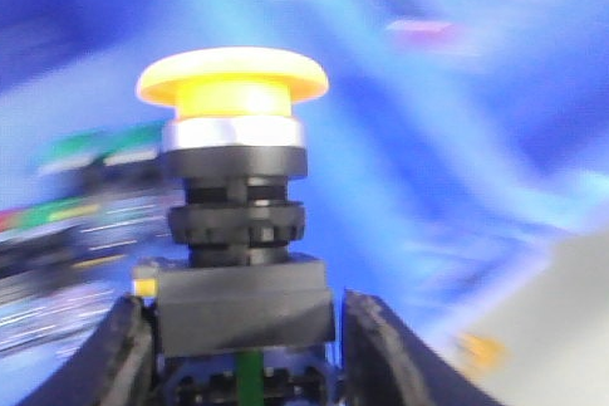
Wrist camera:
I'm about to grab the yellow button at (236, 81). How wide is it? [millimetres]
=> 12
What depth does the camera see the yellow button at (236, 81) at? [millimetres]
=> 114
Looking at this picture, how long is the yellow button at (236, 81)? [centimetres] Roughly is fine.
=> 4
